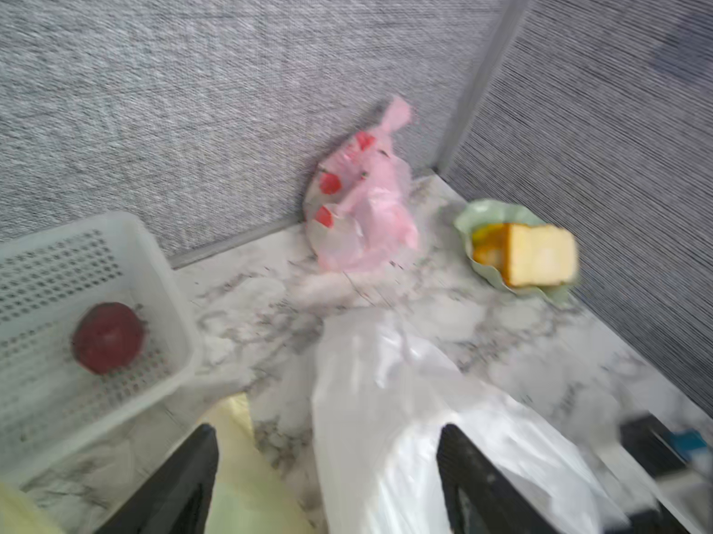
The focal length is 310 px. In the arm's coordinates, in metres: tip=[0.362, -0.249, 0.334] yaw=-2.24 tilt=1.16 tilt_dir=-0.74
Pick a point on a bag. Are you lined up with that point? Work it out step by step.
Bag: pixel (359, 218)
Going straight down, the gripper lands at: (274, 507)
Offset right in the picture ≈ 0.097 m
Offset up in the picture ≈ 0.340 m
Picture right, in the arm's axes = (cos(yaw), sin(yaw)) = (cos(-2.24), sin(-2.24)) = (-0.620, -0.784)
Picture up, in the arm's axes = (-sin(yaw), cos(yaw)) = (0.784, -0.620)
Move = offset right * picture right + offset up * picture up = 0.097 * (-0.620, -0.784) + 0.340 * (0.784, -0.620) = (0.206, -0.287) m
Goal = tip + move = (0.362, -0.249) + (0.206, -0.287) = (0.568, -0.536) m
Length of the move = sqrt(0.206^2 + (-0.287)^2) = 0.353 m
Lined up (within 0.02 m)? 0.353 >= 0.02, so no
